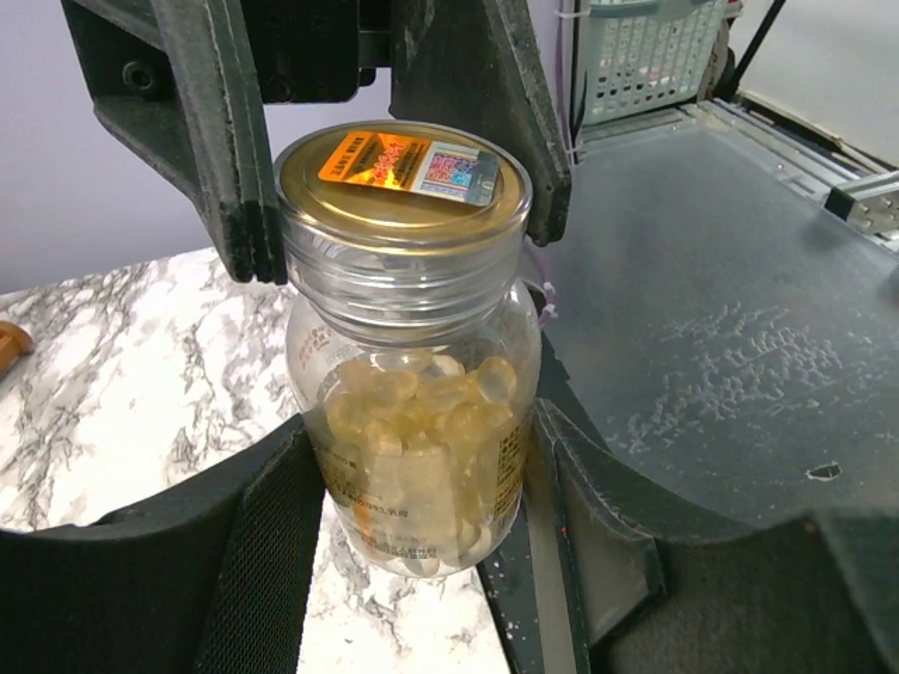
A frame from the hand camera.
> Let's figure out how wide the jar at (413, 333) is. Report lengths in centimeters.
4.8 centimeters.
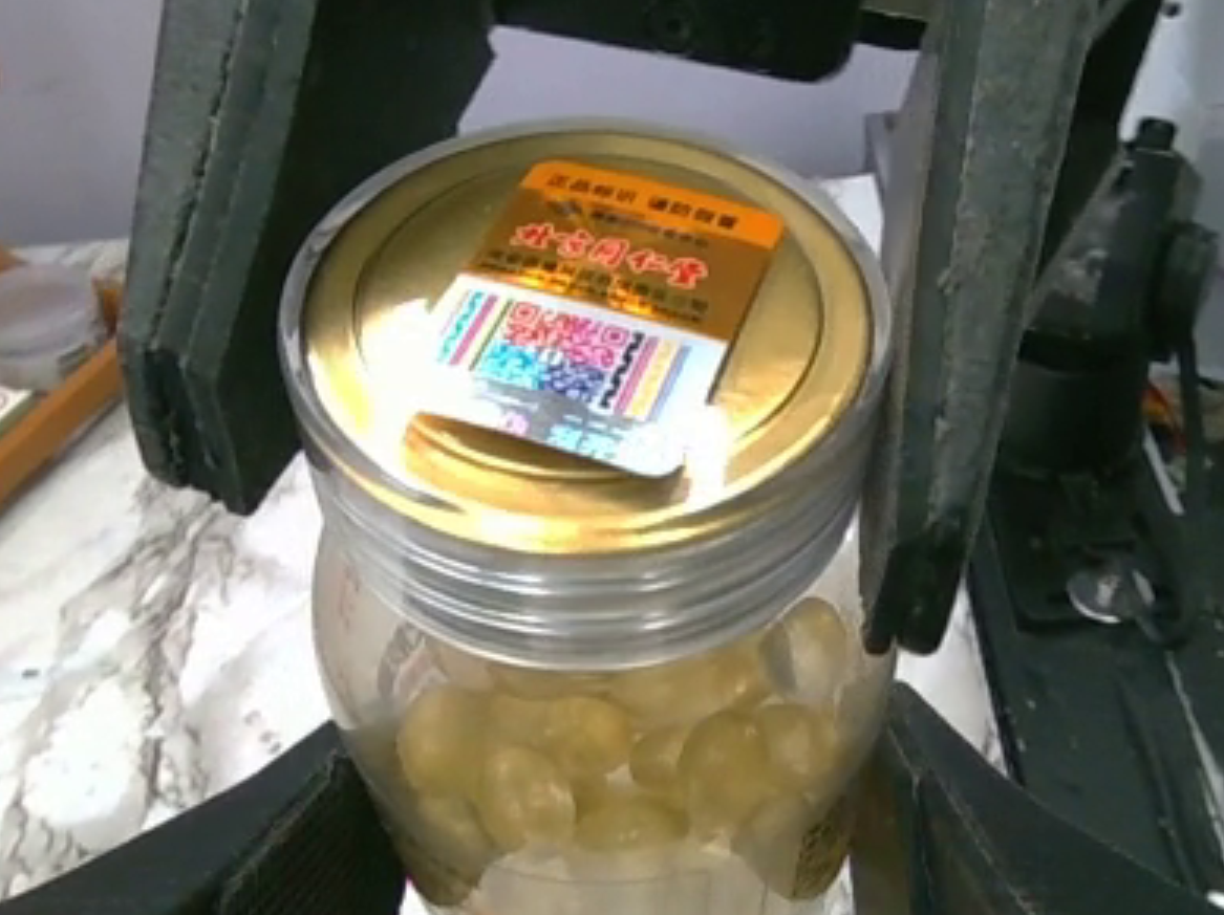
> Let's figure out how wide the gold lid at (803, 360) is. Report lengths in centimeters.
3.7 centimeters.
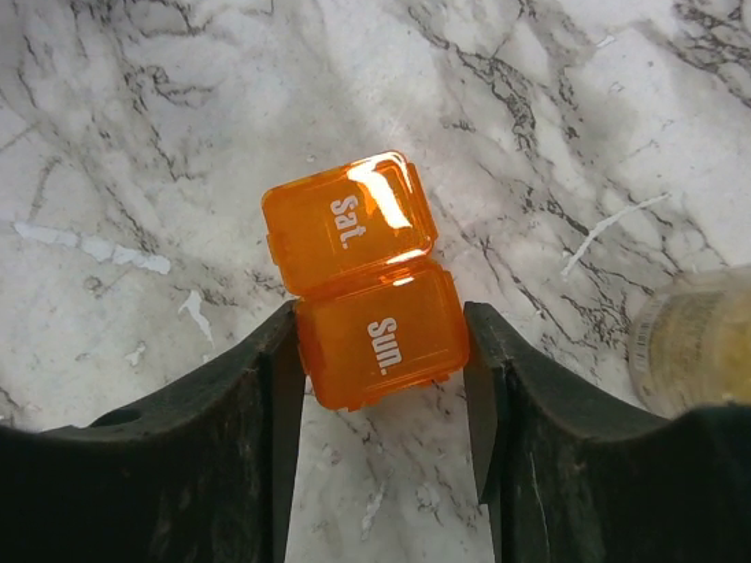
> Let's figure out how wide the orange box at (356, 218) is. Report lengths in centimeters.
2.7 centimeters.
